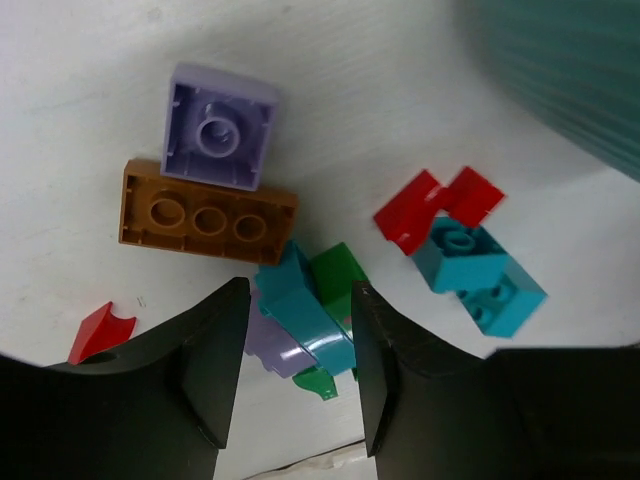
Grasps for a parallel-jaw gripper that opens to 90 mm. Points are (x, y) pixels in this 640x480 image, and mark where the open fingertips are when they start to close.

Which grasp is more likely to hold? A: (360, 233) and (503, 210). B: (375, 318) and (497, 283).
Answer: A

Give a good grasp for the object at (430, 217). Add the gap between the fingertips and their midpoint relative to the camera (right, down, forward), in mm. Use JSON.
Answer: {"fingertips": [[381, 259], [512, 163]], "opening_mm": 70, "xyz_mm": [59, -14, 177]}

